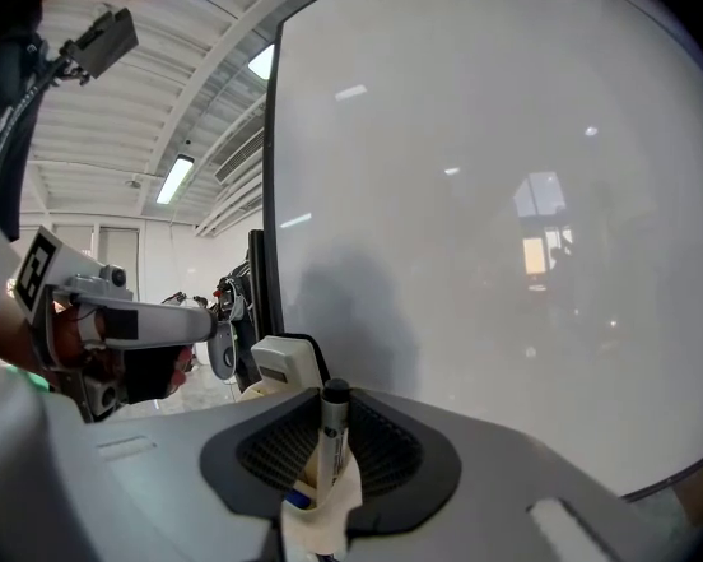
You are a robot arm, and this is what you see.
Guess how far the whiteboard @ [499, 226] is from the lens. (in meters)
0.114 meters
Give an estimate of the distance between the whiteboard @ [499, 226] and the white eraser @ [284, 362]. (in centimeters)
17.5 centimeters
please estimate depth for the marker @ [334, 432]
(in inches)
3.6 inches
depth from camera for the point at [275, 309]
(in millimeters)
210 millimeters
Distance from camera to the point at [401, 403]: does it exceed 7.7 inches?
no
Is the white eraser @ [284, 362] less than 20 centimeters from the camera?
yes
